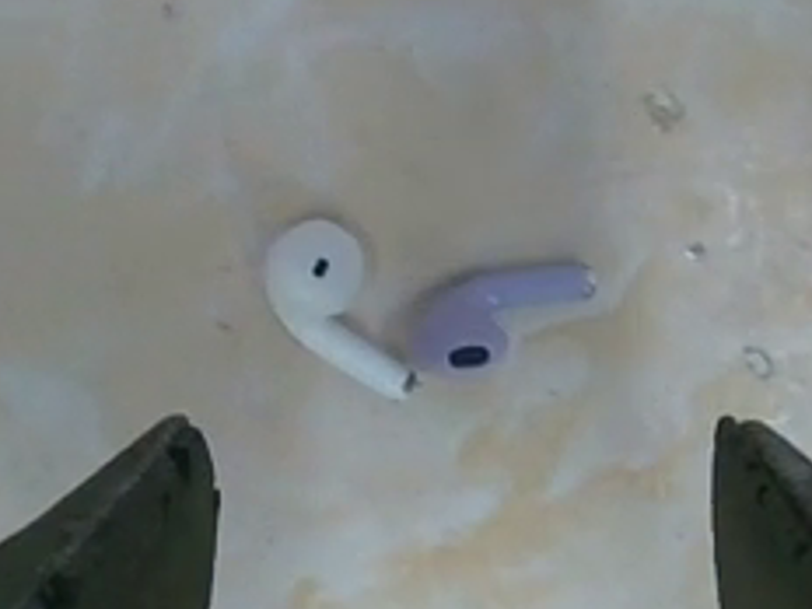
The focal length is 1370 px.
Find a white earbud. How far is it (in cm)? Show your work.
Pixel: (313, 271)
Opposite edges: (294, 225), (360, 383)
Size in pixels = sqrt((360 - 294)^2 + (383 - 225)^2) = 171 px
Real size: about 2.8 cm
Distance from the camera = focal length * real size / size in pixels = 1370 * 2.8 / 171 = 22.4 cm
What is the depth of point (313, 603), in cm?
23.0
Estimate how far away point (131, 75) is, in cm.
21.8
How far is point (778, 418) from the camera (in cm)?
23.9
